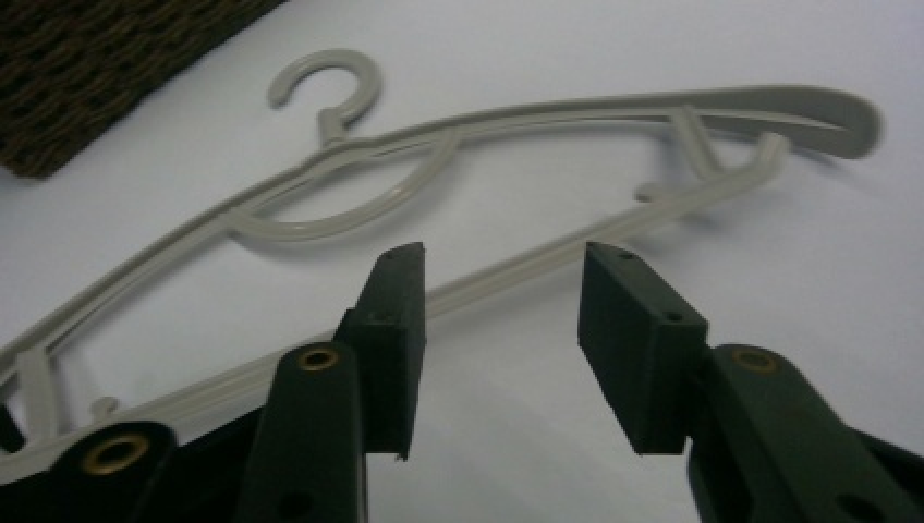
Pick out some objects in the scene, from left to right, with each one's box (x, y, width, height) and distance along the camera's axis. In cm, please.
- gray plastic hanger: [0, 50, 880, 434], 19.2 cm
- brown woven basket: [0, 0, 283, 179], 24.8 cm

